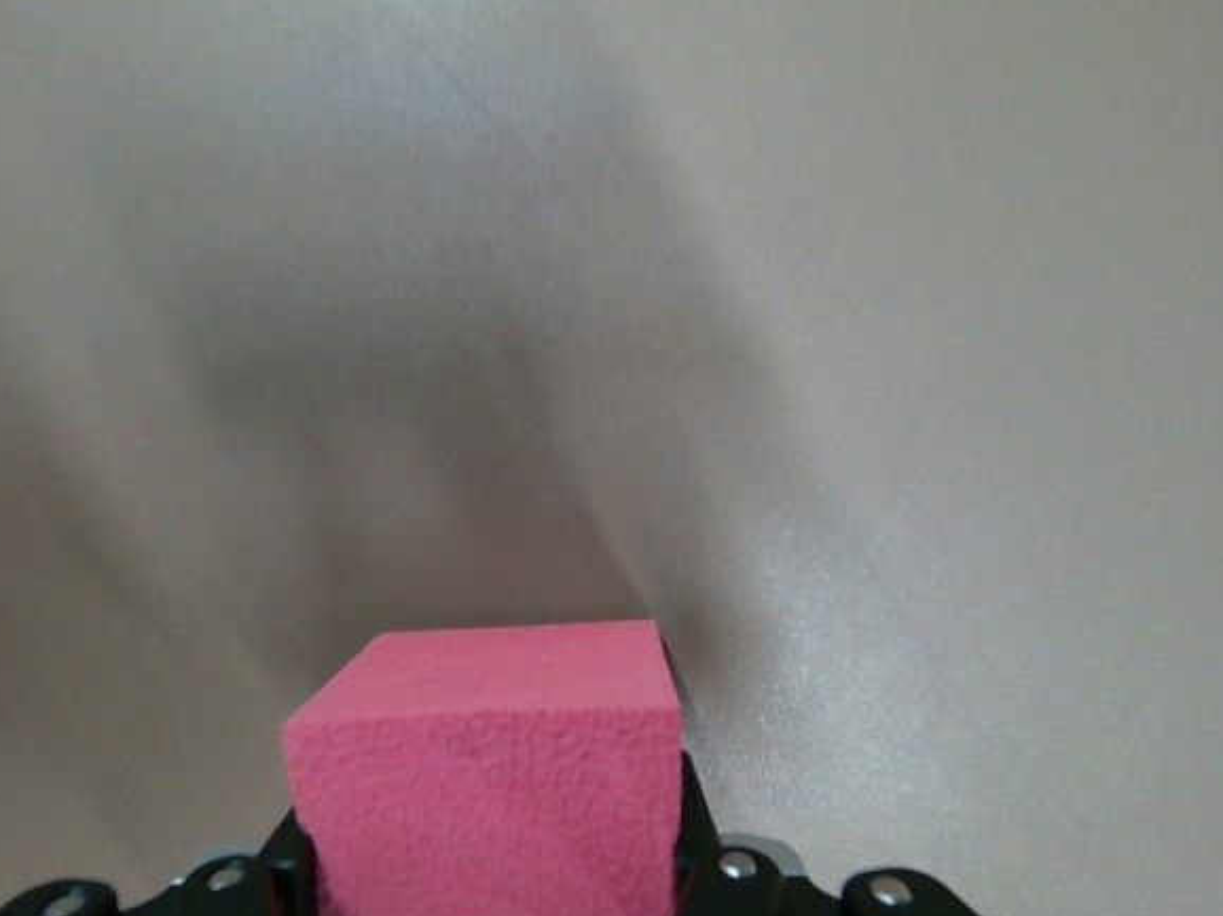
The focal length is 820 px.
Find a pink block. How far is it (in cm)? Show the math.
Pixel: (485, 775)
Edges: (297, 807), (678, 807)
Span in the image = 678 - 297 = 381 px
True span ≈ 5.7 cm
Depth = focal length * true span / span in the image = 820 * 5.7 / 381 = 12.3 cm
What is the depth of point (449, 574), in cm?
18.8
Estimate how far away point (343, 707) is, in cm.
12.6
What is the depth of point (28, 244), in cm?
19.2
